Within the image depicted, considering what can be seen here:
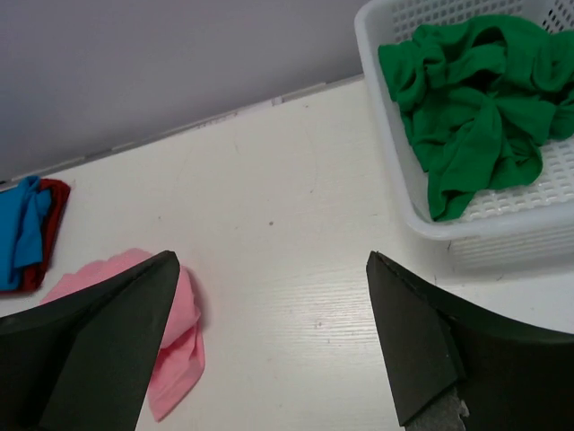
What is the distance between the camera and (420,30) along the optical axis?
0.452m

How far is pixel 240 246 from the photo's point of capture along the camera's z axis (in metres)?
0.509

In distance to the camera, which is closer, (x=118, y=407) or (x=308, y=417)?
(x=118, y=407)

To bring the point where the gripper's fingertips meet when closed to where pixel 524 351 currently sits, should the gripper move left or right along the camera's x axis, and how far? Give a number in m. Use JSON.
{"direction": "right", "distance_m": 0.042}

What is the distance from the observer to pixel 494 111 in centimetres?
38.2

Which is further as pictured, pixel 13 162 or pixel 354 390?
pixel 13 162

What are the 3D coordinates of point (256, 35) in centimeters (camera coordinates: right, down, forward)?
(-4.4, -27.2, 51.2)

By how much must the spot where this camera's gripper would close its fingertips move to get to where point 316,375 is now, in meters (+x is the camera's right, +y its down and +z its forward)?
(0.040, 0.161, 0.253)

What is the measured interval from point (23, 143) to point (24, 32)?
298 mm

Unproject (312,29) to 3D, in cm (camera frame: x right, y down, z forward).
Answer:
(3.7, -27.7, 50.4)

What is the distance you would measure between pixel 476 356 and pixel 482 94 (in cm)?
40.7

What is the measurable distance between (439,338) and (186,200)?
542mm

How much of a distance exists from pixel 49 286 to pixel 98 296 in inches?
25.73

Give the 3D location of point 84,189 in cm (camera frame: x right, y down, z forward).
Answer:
(-40.2, -6.3, 69.2)

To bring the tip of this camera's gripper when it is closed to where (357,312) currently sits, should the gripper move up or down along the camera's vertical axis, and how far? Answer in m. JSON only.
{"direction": "down", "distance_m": 0.092}

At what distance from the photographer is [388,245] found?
17.04 inches

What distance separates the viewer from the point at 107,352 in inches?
3.60

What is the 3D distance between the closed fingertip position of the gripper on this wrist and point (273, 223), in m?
0.355

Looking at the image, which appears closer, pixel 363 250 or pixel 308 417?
pixel 308 417

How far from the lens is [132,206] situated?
623 mm

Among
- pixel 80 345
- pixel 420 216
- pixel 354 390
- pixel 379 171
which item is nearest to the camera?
pixel 80 345

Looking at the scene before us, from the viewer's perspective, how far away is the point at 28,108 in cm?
62.5

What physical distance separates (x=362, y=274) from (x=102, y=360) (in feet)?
1.211

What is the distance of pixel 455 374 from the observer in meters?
0.074

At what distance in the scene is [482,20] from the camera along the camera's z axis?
0.434 metres

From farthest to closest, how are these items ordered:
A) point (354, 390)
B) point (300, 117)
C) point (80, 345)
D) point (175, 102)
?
point (175, 102), point (300, 117), point (354, 390), point (80, 345)

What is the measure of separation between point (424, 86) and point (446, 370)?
1.334 ft
